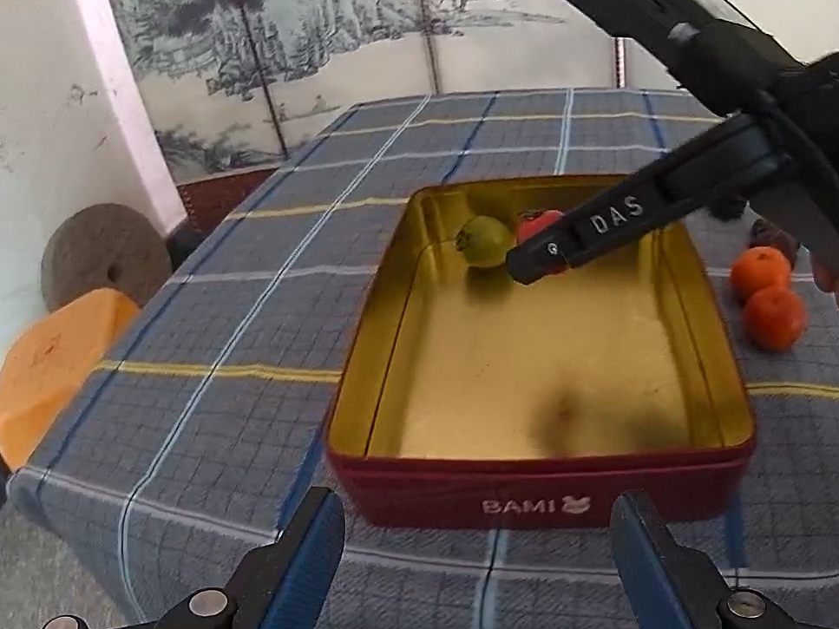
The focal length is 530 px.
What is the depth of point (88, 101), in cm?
121.2
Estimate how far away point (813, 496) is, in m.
0.206
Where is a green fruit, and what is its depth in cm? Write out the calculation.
Pixel: (483, 241)
Edges: (470, 265), (497, 220)
Apparent size = √((497 − 470)² + (265 − 220)²) = 52 px
Actual size ≈ 3.5 cm
Distance = focal length × actual size ÷ apparent size = 530 × 3.5 ÷ 52 = 35.7 cm
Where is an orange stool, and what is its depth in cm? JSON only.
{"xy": [55, 355], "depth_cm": 67.5}
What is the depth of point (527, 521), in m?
0.216
